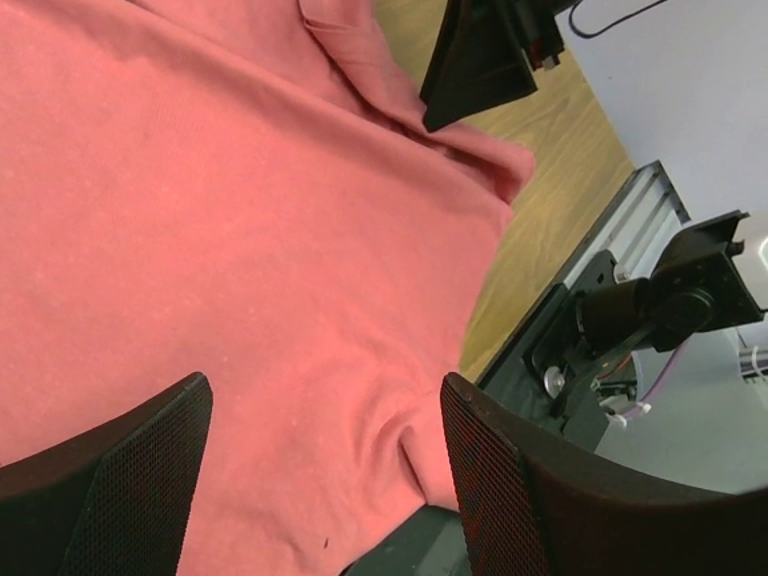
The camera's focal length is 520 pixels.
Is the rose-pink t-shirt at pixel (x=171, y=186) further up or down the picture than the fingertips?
up

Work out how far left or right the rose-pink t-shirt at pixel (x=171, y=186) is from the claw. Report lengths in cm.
9.2 centimeters to the left

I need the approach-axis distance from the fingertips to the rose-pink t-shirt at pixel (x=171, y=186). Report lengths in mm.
167 millimeters

